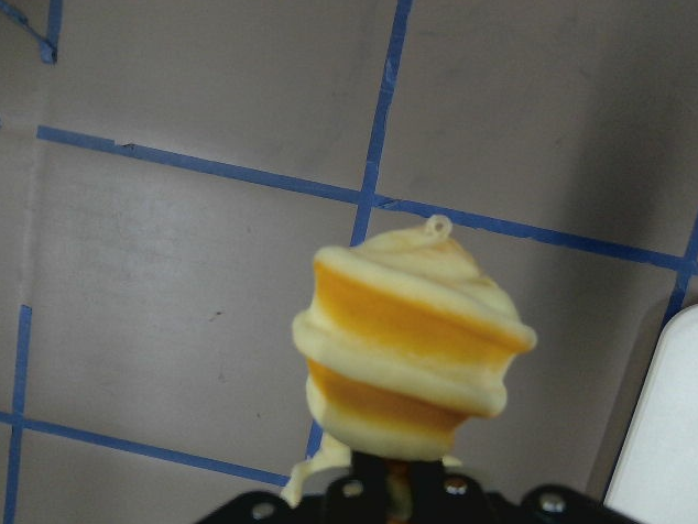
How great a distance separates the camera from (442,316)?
4.95 inches

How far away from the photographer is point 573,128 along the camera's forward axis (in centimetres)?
35.3

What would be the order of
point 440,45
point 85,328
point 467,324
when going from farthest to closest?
point 85,328 > point 440,45 > point 467,324

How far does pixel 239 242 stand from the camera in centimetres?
38.2

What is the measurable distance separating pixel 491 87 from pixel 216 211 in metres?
0.214

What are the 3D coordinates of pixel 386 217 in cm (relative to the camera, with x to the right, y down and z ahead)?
(2.8, -3.2, 37.2)

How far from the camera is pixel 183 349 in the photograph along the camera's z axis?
1.314ft

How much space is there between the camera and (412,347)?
128 mm

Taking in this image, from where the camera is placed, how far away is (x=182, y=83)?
363mm

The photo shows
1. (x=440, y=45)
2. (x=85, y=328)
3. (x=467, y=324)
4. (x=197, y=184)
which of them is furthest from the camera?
(x=85, y=328)

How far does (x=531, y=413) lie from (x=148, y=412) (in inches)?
11.94

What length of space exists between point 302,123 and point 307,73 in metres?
0.034

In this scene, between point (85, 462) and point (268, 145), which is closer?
point (268, 145)

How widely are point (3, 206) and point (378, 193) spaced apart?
283 mm

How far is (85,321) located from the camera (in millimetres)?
401

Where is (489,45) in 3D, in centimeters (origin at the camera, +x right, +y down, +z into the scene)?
(9.5, -14.7, 34.6)

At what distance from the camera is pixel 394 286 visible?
12.6 centimetres

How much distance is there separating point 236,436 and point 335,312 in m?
0.322

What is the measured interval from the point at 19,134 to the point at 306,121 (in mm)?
214

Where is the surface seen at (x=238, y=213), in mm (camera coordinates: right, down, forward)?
(-82, -36, 378)

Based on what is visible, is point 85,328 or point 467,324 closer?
point 467,324

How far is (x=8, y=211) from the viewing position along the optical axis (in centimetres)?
38.7
